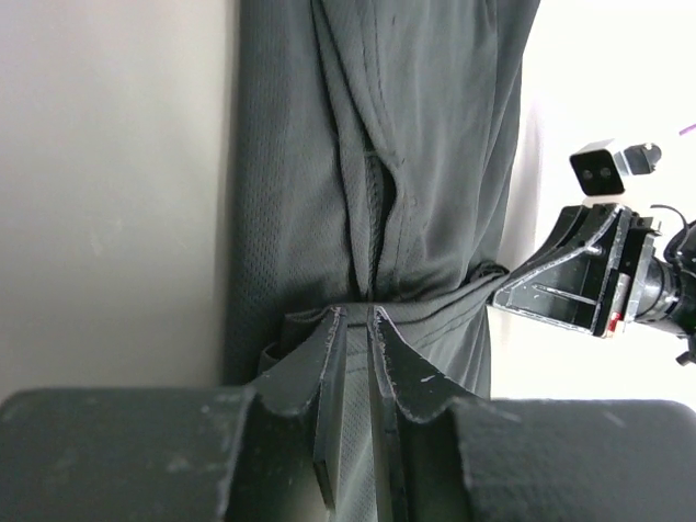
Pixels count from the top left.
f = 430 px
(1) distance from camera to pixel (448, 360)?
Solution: The camera is 237 millimetres from pixel (448, 360).
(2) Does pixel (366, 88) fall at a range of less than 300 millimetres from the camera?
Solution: Yep.
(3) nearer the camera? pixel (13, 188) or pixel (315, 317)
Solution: Pixel (13, 188) is nearer the lens.
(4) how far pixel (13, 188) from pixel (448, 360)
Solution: They're about 210 millimetres apart.
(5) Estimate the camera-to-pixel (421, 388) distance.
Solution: Maybe 79 millimetres.
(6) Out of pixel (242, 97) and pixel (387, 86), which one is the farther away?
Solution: It would be pixel (387, 86).
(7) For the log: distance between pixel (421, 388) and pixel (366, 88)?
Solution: Straight line: 98 millimetres.
